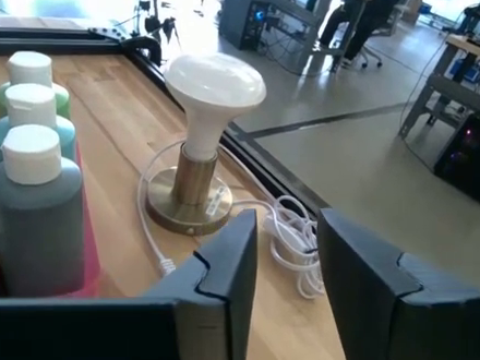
1. Before grasping the larger teal bottle located at (28, 96), does the gripper need to go left?
yes
2. Is the green bottle located at (28, 64) less than 100 millimetres away from the gripper tips or not?
no
3. What distance along the pointing axis separates the jaws from the larger teal bottle located at (28, 96) in millimeters?
121
